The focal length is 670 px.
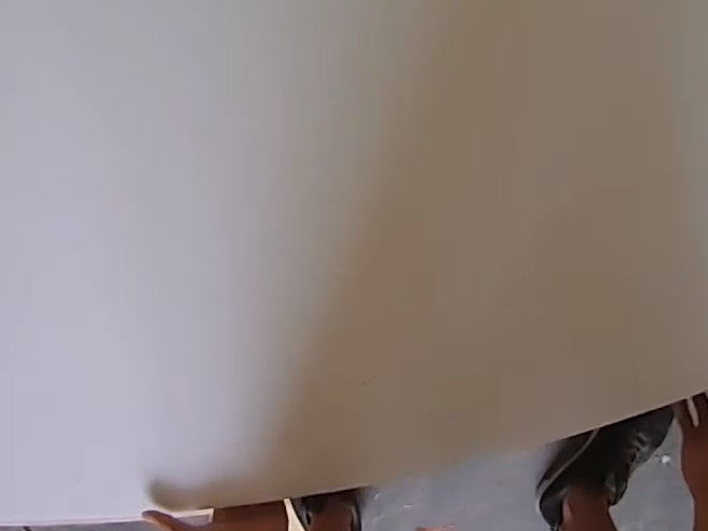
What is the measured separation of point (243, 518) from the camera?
660mm

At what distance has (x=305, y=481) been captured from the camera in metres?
0.687

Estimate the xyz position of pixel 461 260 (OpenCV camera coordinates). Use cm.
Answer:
(10.6, -0.4, 65.9)

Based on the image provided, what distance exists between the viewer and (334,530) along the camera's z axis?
0.872m

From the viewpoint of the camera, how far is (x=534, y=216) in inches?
23.96

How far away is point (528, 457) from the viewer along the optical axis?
0.921 meters

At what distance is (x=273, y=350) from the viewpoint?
696 millimetres

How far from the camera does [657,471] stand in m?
0.882

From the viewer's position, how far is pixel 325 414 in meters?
0.698

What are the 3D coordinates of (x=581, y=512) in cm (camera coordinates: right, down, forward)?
(28.5, 32.9, 78.9)

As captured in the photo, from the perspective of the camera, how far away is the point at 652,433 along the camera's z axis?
2.800ft
